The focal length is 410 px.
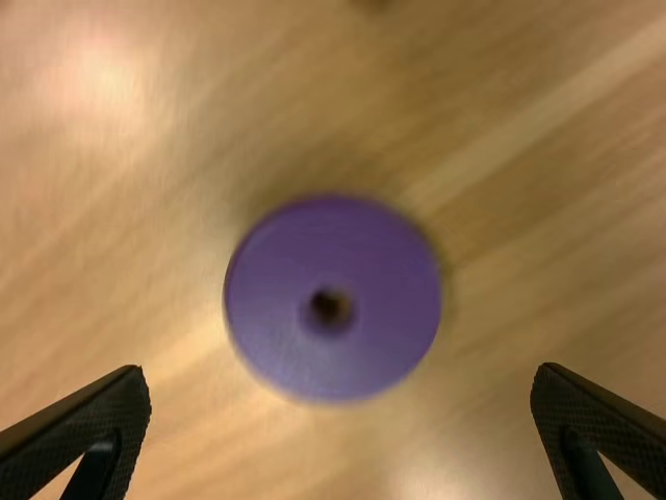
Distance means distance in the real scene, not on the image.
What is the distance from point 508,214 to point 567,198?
2.3 centimetres

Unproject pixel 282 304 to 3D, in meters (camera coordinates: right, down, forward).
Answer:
(-0.018, 0.019, 0.137)

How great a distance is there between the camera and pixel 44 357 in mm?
165

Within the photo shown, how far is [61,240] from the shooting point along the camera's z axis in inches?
6.06

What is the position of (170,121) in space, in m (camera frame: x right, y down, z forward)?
(-0.059, -0.045, 0.144)

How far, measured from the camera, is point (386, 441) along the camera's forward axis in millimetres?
173

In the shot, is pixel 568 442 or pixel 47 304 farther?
pixel 47 304

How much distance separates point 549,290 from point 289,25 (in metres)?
0.137

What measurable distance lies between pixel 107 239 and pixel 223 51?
82 millimetres

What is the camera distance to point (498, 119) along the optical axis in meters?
0.144

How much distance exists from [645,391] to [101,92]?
24.2cm

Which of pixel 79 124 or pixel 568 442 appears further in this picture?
pixel 79 124

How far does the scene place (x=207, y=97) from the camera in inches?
5.61

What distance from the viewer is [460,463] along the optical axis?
17.5 centimetres

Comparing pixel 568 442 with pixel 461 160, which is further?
pixel 461 160

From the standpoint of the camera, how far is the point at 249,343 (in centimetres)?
14.0

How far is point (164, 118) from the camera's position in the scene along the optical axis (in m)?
0.144
